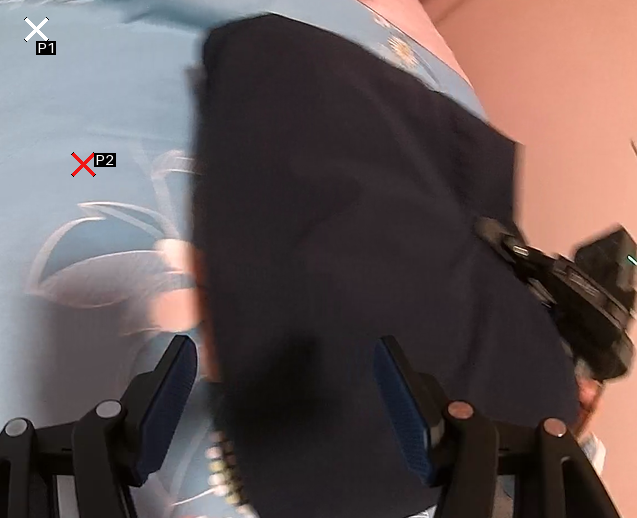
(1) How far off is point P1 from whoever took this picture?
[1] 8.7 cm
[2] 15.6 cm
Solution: [2] 15.6 cm
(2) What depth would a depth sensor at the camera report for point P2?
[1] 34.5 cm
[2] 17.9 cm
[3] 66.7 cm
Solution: [2] 17.9 cm
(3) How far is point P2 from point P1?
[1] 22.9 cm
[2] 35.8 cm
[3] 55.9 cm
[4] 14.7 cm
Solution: [4] 14.7 cm
